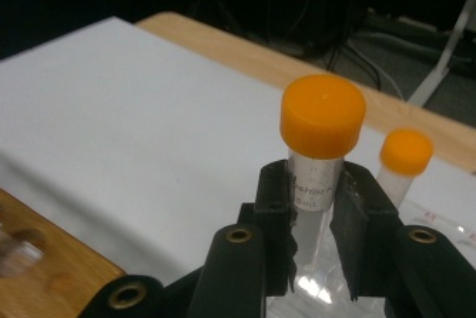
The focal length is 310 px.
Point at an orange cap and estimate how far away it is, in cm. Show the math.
Position in the image: (322, 100)
Endpoints: (323, 74), (323, 159)
Apparent span = 159 - 74 = 85 px
True span: about 1.8 cm
Depth = focal length * true span / apparent span = 310 * 1.8 / 85 = 6.6 cm
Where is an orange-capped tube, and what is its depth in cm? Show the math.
Position in the image: (406, 150)
Endpoints: (381, 149), (416, 174)
Apparent span = sqrt((416 - 381)^2 + (174 - 149)^2) = 43 px
True span: about 1.8 cm
Depth = focal length * true span / apparent span = 310 * 1.8 / 43 = 13.0 cm
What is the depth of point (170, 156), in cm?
28.9
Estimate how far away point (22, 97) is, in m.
0.338
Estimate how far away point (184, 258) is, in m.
0.224
